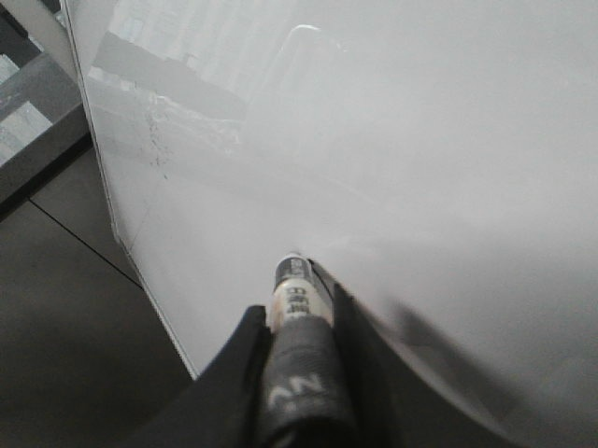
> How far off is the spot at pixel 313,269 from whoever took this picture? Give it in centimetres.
19.9 cm
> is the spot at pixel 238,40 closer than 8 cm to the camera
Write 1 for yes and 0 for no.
0
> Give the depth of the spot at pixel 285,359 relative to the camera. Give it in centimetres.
8.5 cm
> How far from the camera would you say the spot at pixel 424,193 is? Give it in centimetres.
12.7 cm
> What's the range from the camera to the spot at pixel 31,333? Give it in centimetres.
79.4 cm
